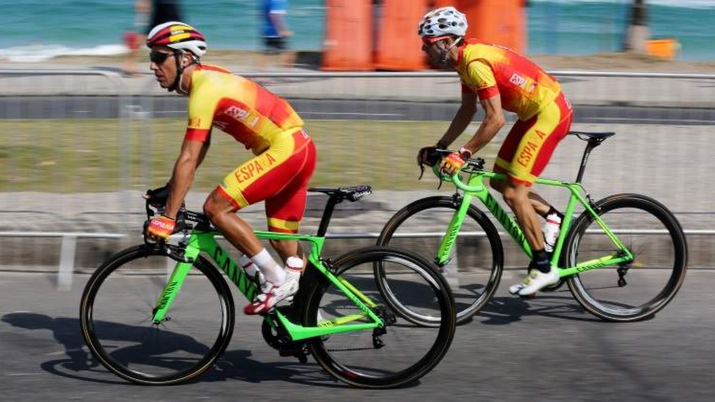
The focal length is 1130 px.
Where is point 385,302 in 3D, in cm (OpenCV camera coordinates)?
(17, 62, 684)

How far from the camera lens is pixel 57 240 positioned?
314 inches

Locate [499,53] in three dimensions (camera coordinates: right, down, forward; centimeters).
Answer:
(85, -88, 675)

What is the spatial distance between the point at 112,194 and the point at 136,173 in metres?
0.29

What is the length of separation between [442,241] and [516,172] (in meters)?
0.64

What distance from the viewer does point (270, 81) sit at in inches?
325

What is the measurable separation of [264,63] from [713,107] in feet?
39.3

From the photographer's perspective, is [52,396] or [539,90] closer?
[52,396]

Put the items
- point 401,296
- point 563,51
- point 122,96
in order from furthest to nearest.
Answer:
point 563,51 > point 122,96 > point 401,296

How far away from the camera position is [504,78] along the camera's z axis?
6.74 m

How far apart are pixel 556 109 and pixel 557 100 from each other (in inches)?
2.6

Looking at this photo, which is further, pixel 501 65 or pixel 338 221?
pixel 338 221

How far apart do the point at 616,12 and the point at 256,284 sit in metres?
36.6

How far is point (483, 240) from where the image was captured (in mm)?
7477

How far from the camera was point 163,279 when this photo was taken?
20.5ft

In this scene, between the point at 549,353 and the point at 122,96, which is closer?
the point at 549,353

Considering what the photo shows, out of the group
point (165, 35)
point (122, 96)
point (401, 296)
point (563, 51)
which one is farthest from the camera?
point (563, 51)

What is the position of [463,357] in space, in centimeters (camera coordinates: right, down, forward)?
(59, 87, 625)

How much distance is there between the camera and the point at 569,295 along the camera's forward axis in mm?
7508

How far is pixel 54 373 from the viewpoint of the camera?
19.4 feet

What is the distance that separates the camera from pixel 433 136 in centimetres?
830

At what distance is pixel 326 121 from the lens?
27.2 ft

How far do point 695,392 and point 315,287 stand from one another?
1990mm
